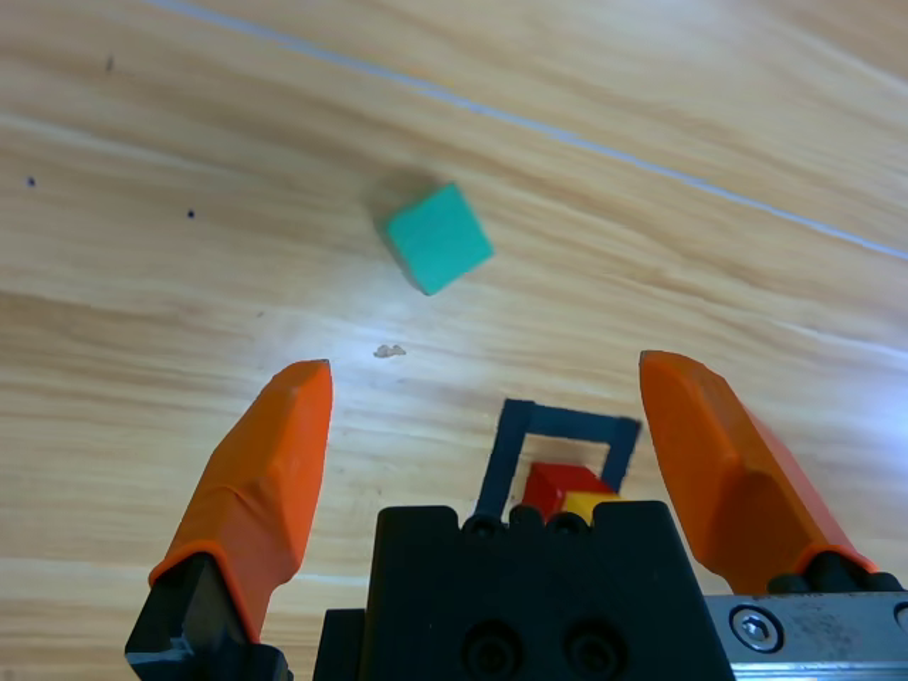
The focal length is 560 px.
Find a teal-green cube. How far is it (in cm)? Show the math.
Position in the image: (436, 234)
Edge pixels: (403, 261), (475, 215)
Apparent size = √((475 − 403)² + (261 − 215)²) = 85 px
Physical size ≈ 4.1 cm
Distance from the camera = focal length × physical size ÷ apparent size = 560 × 4.1 ÷ 85 = 27.0 cm
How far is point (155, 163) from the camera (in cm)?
26.0
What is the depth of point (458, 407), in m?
0.333
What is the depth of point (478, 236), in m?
0.269
